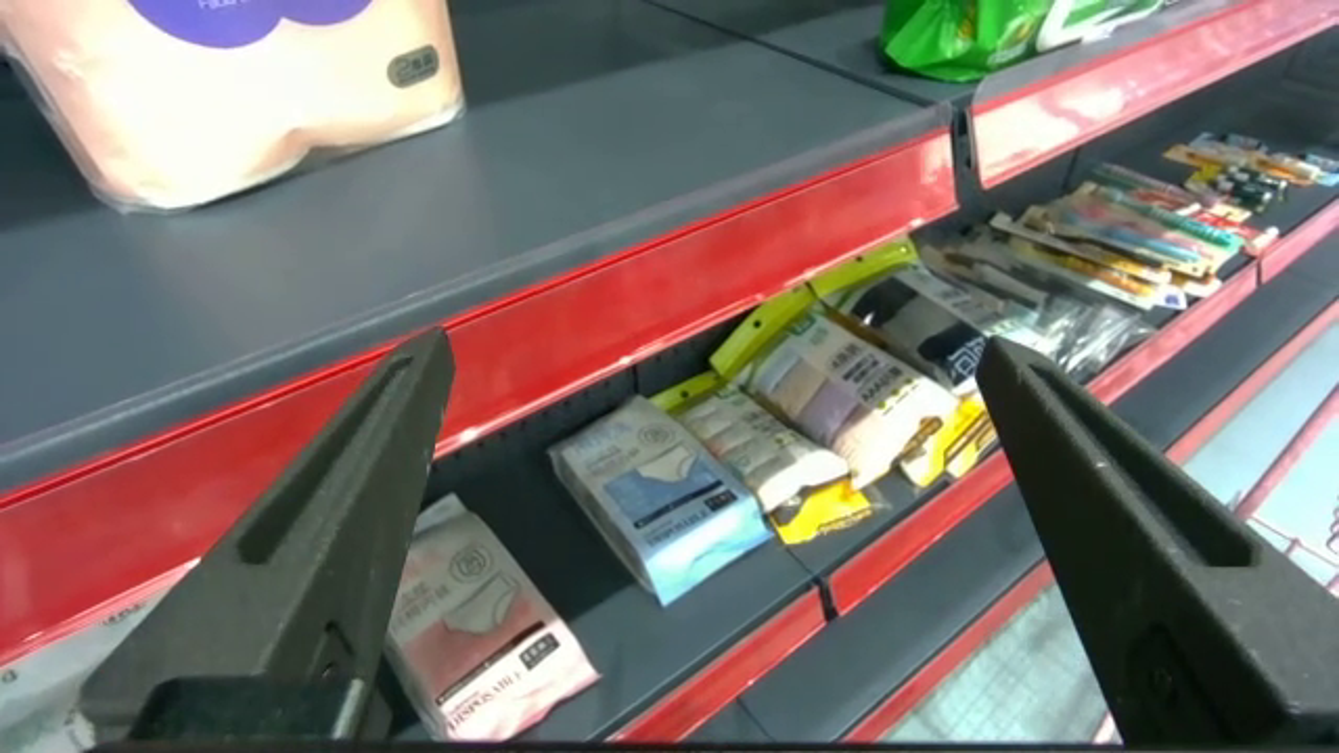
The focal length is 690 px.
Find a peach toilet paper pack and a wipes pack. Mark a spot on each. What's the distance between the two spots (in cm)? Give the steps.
Peach toilet paper pack: pixel (197, 90), depth ≈ 25.7 cm
Wipes pack: pixel (672, 509), depth ≈ 62.5 cm
Gap in the image plane ≈ 28.6 cm
Depth gap = 62.5 − 25.7 = 36.8 cm
Distance = √(gap in the image plane² + depth gap²) = √(28.6² + 36.8²) = 46.6 cm
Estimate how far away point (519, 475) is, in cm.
70.5
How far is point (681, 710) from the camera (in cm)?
56.0
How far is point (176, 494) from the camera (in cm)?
20.6
